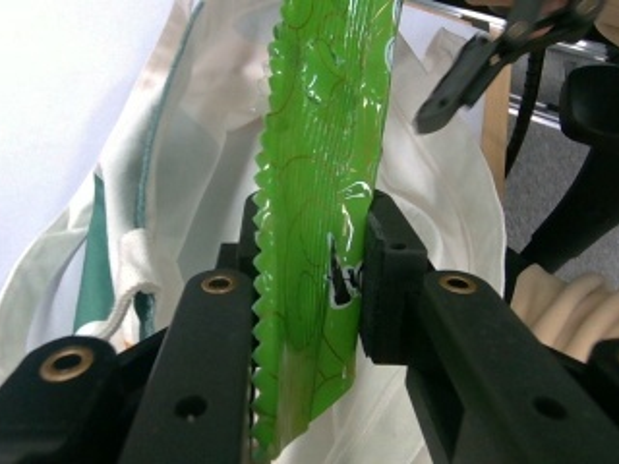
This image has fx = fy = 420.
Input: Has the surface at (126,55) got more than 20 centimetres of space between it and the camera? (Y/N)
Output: Y
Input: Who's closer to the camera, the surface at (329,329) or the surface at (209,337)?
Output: the surface at (209,337)
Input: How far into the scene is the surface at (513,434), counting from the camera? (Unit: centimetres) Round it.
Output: 5 centimetres
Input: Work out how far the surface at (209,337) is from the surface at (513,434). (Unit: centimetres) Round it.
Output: 4 centimetres
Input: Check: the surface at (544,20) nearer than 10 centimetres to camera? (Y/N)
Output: N
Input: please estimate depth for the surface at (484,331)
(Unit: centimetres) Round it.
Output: 7 centimetres
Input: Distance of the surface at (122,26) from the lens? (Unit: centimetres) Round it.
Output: 37 centimetres
